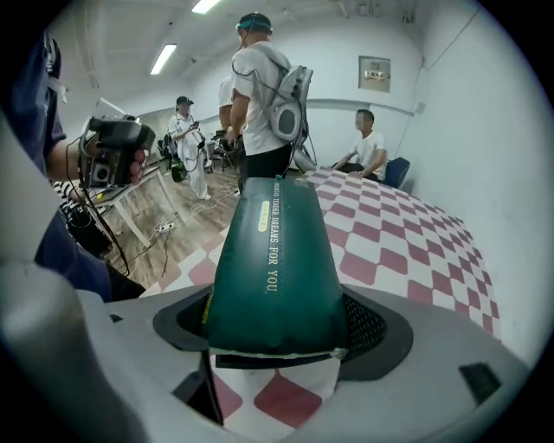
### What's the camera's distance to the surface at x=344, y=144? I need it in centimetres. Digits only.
191.6

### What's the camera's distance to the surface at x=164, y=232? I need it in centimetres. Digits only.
141.7

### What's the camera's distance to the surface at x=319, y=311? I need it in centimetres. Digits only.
7.1

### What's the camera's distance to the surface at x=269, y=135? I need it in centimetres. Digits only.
65.8

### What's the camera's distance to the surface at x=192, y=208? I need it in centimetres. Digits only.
183.2

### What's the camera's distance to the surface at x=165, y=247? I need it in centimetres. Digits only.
123.6

